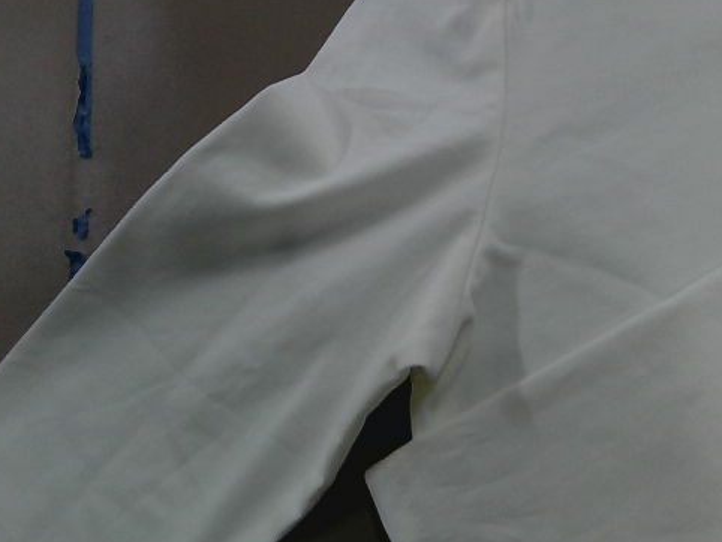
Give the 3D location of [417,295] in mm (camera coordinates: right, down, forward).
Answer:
(22, 9, 267)

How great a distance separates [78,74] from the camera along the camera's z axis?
0.352 m

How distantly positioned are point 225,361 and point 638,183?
0.571 feet

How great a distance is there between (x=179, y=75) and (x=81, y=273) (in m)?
0.106

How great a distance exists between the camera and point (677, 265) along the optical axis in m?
0.243

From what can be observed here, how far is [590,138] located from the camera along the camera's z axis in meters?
0.263

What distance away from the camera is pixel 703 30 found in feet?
0.853

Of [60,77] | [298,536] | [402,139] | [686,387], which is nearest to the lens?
[686,387]

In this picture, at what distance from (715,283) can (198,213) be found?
0.661 ft

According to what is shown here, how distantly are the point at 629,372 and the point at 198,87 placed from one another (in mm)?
226

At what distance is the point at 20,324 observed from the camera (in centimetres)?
32.3

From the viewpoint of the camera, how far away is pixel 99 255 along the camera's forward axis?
1.009 ft

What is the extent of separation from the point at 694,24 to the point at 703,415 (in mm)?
145

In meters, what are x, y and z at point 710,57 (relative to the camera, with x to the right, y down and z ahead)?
(0.130, -0.079, 0.257)

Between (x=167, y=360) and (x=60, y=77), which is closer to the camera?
(x=167, y=360)

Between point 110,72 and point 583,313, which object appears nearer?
point 583,313

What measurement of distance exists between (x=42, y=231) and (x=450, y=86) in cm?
20.6

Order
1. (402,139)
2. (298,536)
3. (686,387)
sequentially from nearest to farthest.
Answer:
(686,387)
(298,536)
(402,139)

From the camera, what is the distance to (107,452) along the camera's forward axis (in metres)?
0.292

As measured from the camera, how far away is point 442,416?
0.253 m

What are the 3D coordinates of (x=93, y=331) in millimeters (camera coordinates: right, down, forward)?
(-119, 27, 307)

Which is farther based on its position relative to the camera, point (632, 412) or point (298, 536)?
point (298, 536)

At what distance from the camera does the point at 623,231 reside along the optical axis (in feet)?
0.824
